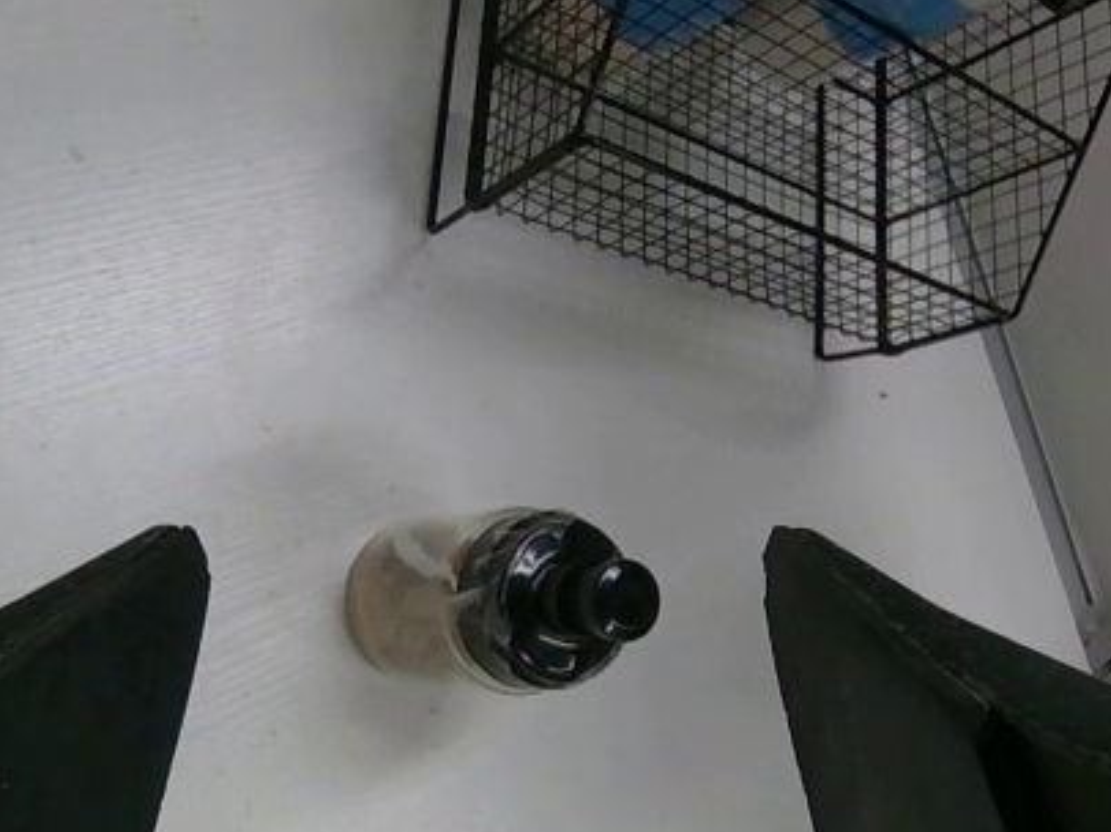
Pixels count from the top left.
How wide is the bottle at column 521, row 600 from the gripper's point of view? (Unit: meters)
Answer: 0.057 m.
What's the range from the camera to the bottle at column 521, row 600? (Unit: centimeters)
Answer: 33.5 cm.
